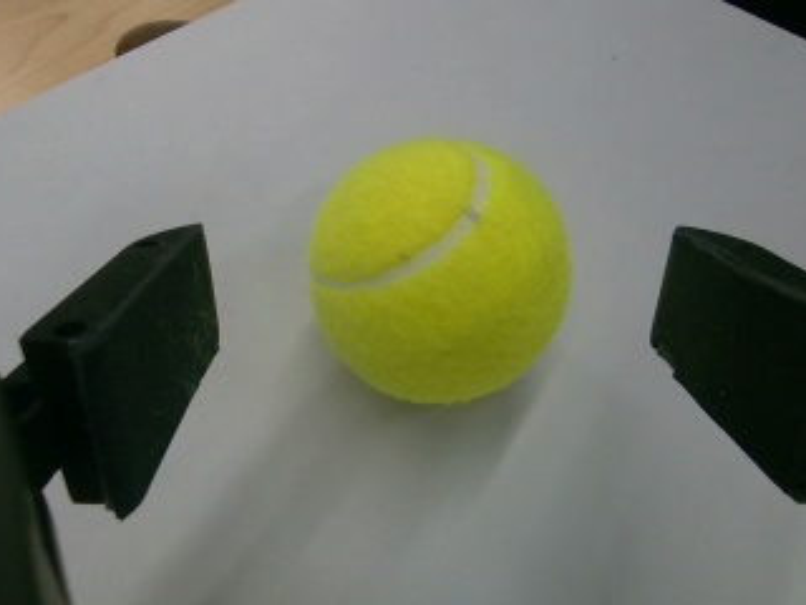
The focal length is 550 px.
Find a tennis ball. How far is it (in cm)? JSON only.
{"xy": [439, 270], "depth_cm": 11.1}
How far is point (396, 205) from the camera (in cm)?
11.5
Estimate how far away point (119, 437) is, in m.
0.071
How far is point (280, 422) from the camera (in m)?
0.146
